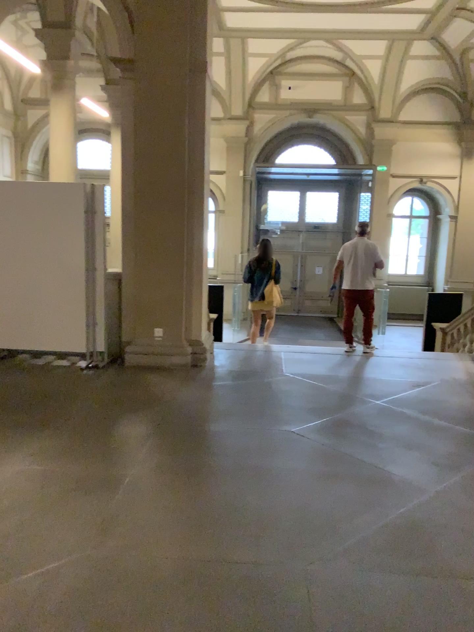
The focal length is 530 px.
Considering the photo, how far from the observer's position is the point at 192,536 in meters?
2.60

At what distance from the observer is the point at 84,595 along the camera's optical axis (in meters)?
2.16

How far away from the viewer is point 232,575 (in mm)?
2307

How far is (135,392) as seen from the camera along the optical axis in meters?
4.80

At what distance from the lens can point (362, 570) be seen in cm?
238

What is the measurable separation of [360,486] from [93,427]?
1.99 metres

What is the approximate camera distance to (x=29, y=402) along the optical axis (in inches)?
172

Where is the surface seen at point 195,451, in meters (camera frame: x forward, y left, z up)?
(3.57, 0.29, -0.94)

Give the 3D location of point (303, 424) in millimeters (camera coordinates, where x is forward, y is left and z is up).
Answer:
(4145, -518, -872)

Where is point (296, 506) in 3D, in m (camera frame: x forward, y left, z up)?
(2.90, -0.32, -1.06)

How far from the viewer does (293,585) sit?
2.25 meters

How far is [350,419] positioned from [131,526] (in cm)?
218

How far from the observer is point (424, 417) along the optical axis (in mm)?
4336

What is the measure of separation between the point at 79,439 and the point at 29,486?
682 millimetres

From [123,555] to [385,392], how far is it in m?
3.23

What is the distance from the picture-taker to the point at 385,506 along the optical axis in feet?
9.63
